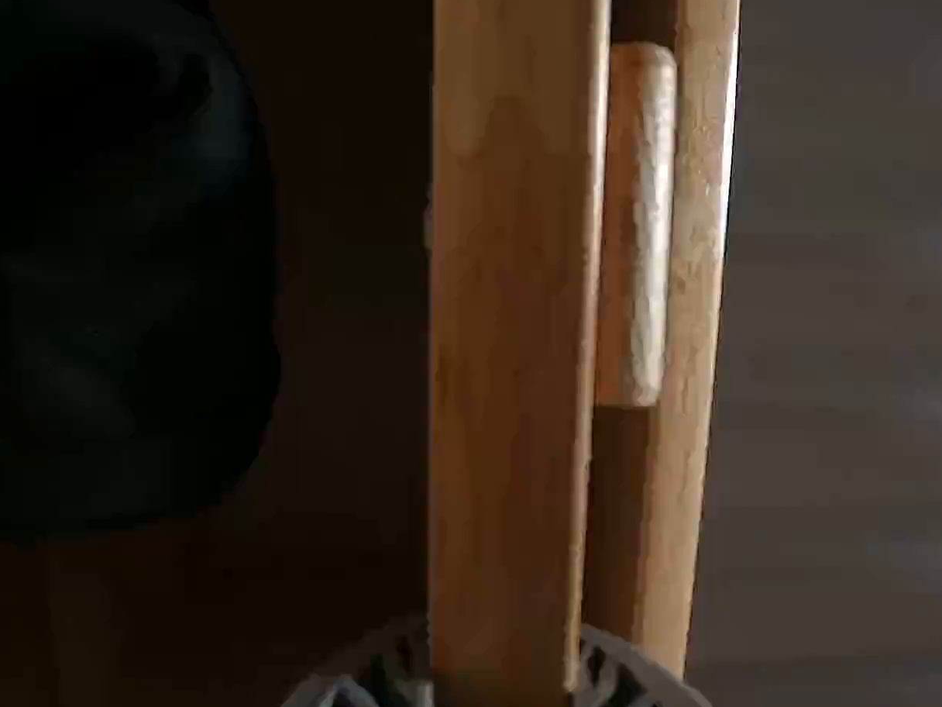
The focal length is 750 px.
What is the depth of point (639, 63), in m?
0.12
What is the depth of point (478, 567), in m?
0.10
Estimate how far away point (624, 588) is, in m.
0.17
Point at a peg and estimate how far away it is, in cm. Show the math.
Location: (636, 222)
Edges: (627, 409), (645, 42)
Span in the image = √((645 - 627)² + (409 - 42)²) = 367 px
Real span ≈ 6.0 cm
Depth = focal length · real span / span in the image = 750 · 6.0 / 367 = 12.3 cm
